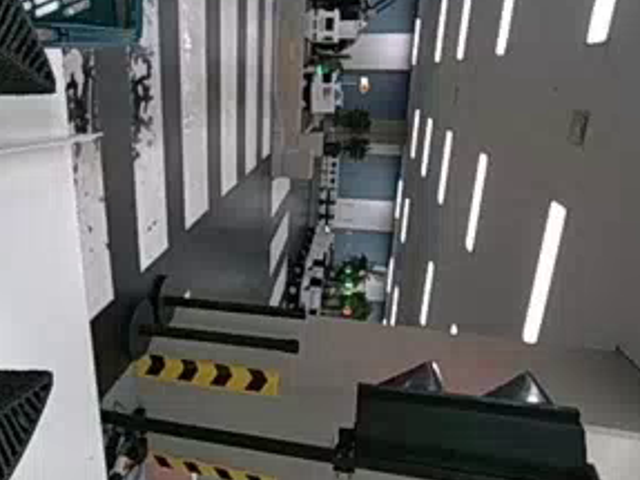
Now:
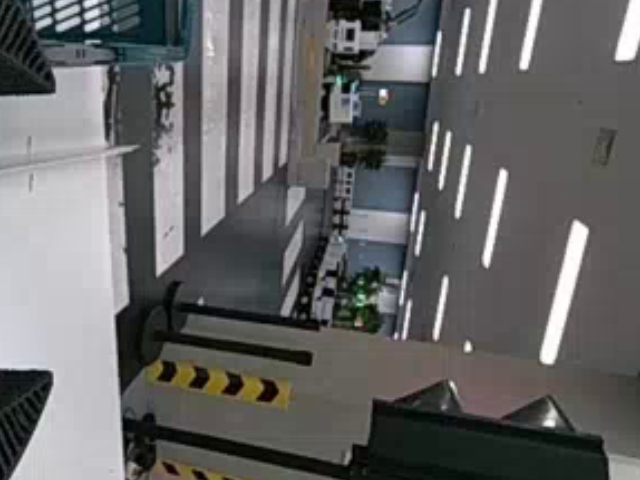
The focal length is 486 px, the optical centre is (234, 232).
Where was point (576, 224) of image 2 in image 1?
[554, 205]
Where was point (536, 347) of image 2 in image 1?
[519, 327]
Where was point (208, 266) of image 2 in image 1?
[193, 259]
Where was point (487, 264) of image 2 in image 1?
[470, 249]
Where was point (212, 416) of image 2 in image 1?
[202, 407]
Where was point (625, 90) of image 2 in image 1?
[599, 73]
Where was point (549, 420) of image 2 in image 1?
[529, 396]
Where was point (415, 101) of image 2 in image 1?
[397, 89]
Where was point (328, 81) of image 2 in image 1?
[309, 71]
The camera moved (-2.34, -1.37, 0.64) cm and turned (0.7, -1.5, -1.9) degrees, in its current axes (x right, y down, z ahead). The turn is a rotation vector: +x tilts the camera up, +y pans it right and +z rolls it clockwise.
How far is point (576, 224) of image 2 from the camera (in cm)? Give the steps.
In image 1: (554, 205)
Lens distortion: small
With the camera's turn undone = (554, 205) rotated by (-0.7, 1.5, 1.9) degrees = (573, 222)
Parallax in x = 573 − 576 = -3 px, too small to triangulate
Estimated depth ≈ 370.1 cm
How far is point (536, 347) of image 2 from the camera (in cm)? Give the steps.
In image 1: (519, 327)
Lens distortion: small
With the camera's turn undone = (519, 327) rotated by (-0.7, 1.5, 1.9) degrees = (534, 345)
Parallax in x = 534 − 536 = -2 px, too small to triangulate
Estimated depth ≈ 424.4 cm
